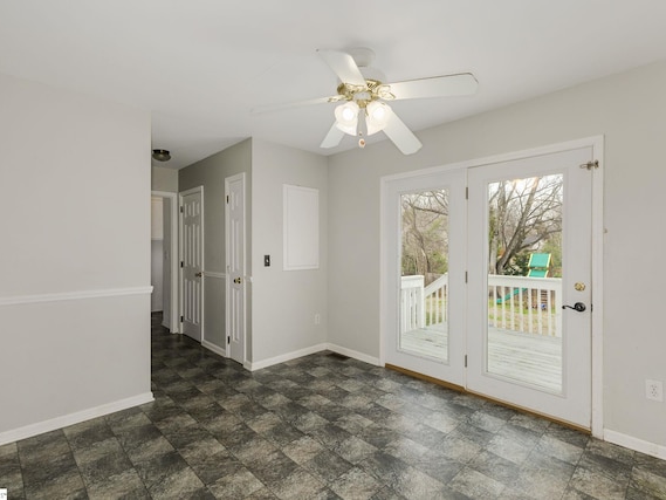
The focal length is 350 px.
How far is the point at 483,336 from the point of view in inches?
117

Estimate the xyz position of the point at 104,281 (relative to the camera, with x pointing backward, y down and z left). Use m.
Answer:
(-2.83, 0.25, 1.77)

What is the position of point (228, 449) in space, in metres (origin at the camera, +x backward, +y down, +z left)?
(-2.33, 1.30, 0.67)

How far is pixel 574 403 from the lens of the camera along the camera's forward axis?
2466mm

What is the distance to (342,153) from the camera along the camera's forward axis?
167 inches

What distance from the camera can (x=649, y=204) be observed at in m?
2.14

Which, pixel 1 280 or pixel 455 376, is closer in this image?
pixel 1 280

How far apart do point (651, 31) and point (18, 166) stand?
3.95m

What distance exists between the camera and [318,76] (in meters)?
2.38

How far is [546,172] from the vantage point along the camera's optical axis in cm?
261

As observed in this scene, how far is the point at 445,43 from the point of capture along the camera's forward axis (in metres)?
1.99

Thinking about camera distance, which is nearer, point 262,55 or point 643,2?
point 643,2

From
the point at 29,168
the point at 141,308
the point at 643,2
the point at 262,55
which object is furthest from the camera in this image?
the point at 141,308

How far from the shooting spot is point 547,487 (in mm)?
1881

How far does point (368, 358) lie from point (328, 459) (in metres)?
1.81

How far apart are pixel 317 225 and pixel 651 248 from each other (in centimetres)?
314

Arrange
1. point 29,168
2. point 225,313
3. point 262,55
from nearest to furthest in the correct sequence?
point 262,55, point 29,168, point 225,313

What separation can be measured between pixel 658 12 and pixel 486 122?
1.29 m

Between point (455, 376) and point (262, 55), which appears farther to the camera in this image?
point (455, 376)

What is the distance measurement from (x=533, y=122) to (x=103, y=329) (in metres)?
3.69

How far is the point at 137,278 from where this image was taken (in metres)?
2.98

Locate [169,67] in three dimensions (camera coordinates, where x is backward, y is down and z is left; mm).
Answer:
(-2329, -1180, 1055)

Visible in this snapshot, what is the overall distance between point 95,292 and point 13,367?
0.65 metres
